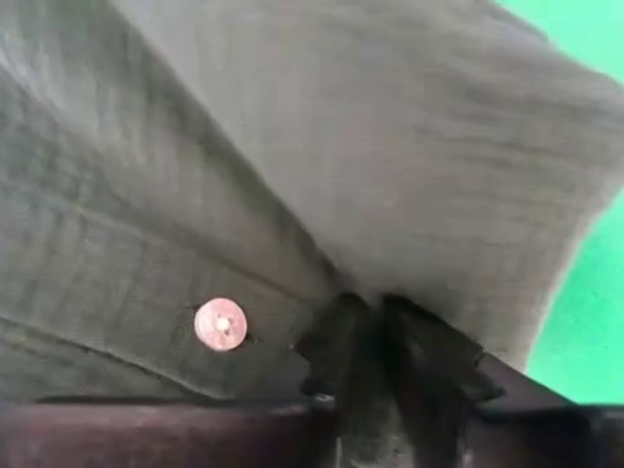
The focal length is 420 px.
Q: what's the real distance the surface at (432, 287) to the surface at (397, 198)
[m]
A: 0.024 m
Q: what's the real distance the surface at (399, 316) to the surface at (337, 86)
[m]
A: 0.053 m
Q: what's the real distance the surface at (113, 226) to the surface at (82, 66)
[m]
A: 0.039 m
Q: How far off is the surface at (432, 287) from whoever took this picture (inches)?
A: 4.0 in
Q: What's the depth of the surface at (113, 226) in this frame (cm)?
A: 10.8 cm
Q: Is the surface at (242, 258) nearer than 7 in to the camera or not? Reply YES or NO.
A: YES
